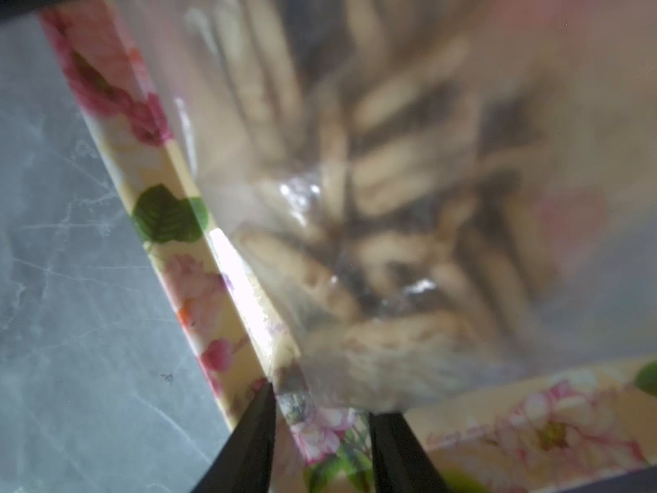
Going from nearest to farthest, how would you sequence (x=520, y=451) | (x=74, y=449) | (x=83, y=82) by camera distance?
(x=83, y=82) → (x=520, y=451) → (x=74, y=449)

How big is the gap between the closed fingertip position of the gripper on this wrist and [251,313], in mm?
37

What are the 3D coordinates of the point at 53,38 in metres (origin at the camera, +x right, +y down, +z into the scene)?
(-0.073, -0.051, 0.070)

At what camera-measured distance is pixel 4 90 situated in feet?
0.300

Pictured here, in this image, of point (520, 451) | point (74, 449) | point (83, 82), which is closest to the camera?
point (83, 82)

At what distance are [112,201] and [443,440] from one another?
14.3cm

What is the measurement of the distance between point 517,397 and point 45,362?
179 millimetres

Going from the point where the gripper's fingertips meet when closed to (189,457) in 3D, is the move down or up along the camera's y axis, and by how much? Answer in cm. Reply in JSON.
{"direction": "down", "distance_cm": 3.1}

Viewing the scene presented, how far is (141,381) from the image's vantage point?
0.354 ft

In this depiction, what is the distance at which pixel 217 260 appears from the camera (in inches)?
3.67

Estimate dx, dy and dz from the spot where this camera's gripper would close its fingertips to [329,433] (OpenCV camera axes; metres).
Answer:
(0.002, 0.016, 0.008)

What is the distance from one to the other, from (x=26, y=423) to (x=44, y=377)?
2.3 cm

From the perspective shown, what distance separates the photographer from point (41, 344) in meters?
0.108

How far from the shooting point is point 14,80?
91mm

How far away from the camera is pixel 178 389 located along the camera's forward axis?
10.8 cm

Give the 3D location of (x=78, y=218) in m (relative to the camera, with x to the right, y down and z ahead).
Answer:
(-0.091, -0.010, 0.098)

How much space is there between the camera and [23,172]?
9.6cm

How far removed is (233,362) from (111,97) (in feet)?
0.275

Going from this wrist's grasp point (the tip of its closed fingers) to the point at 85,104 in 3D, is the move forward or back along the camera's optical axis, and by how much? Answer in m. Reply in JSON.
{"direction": "back", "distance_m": 0.023}

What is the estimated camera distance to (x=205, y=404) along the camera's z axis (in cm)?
10.8

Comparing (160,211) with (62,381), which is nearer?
(160,211)

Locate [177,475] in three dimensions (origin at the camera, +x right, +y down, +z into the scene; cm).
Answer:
(-6.3, 8.8, 11.5)

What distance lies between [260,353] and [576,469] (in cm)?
10.5

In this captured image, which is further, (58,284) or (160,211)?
(58,284)

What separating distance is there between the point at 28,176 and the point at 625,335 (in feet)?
0.681

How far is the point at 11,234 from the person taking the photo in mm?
100

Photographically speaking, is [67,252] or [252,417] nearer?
[252,417]
